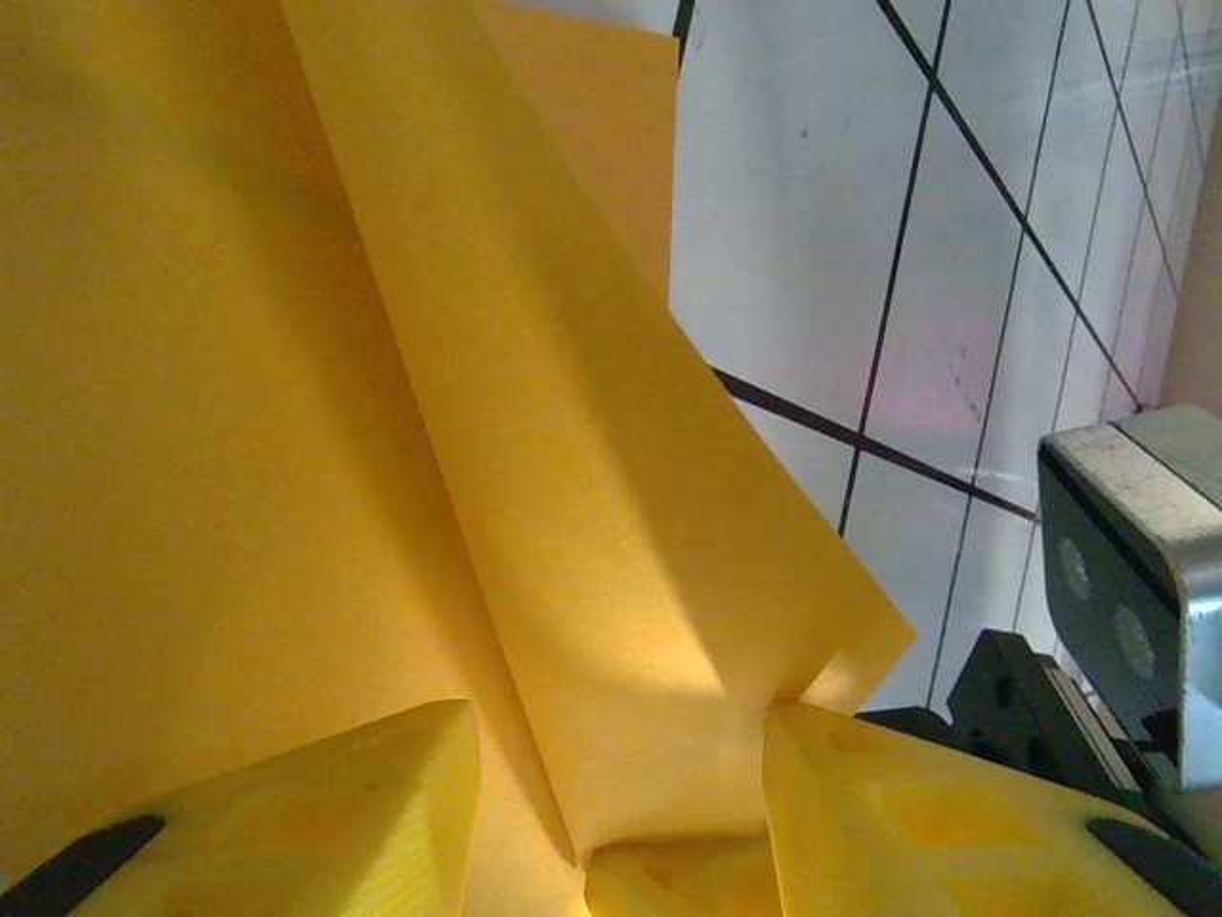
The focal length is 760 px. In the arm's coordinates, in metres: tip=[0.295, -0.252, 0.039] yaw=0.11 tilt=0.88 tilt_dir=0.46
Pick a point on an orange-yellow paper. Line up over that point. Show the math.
Orange-yellow paper: pixel (669, 587)
Going straight down, the gripper lands at: (502, 682)
Error right in the image ≈ 0.009 m
Error up in the image ≈ 0.017 m
Image right, in the arm's axes = (cos(yaw), sin(yaw)) = (cos(0.11), sin(0.11)) = (0.994, 0.110)
Image up, in the arm's axes = (-sin(yaw), cos(yaw)) = (-0.110, 0.994)
Move = error right × image right + error up × image up = 0.009 × (0.994, 0.110) + 0.017 × (-0.110, 0.994) = (0.007, 0.018) m
Goal = tip + move = (0.295, -0.252) + (0.007, 0.018) = (0.302, -0.234) m
Length of the move = √(0.007² + 0.018²) = 0.019 m
Lined up before moving (within 0.02 m)? 0.019 < 0.02, so yes
